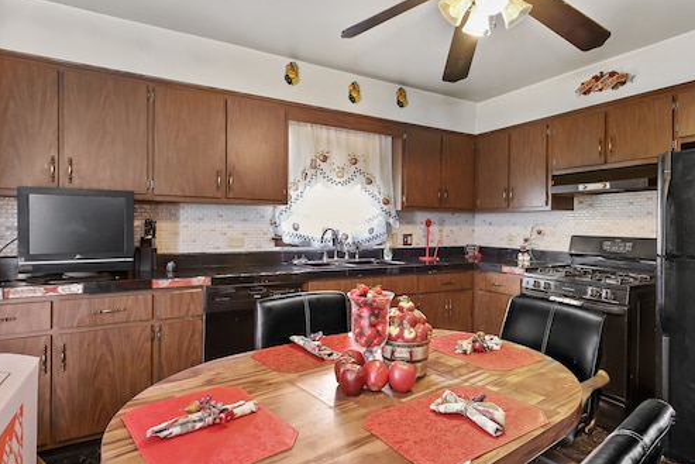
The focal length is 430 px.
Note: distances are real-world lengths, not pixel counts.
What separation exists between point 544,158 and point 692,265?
5.68 feet

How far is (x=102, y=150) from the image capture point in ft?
9.19

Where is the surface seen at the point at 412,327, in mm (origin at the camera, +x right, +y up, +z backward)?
(210, -304, -1357)

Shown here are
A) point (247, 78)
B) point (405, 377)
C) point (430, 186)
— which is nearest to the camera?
point (405, 377)

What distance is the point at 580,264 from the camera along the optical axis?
347cm

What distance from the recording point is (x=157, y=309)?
8.66 feet

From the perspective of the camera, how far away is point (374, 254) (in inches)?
160

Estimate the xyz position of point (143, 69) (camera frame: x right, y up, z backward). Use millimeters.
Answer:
(-1318, 1058, -2908)

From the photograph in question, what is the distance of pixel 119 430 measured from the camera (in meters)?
1.04

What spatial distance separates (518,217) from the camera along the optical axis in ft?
13.4

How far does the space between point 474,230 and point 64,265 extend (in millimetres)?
3604

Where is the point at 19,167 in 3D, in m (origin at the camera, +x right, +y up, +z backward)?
(-1.87, 0.37, -2.62)

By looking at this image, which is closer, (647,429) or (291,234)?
(647,429)

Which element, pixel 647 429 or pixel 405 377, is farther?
pixel 405 377

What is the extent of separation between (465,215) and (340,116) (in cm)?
181

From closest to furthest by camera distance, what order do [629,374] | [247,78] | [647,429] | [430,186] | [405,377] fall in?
[647,429] → [405,377] → [629,374] → [247,78] → [430,186]

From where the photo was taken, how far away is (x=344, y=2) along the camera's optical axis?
2.45 metres

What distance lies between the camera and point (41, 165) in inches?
105

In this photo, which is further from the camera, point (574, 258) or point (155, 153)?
point (574, 258)

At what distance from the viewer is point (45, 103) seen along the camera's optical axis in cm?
267

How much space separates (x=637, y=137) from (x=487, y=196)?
1444 millimetres

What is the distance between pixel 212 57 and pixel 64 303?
1840 mm

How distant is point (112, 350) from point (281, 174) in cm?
161
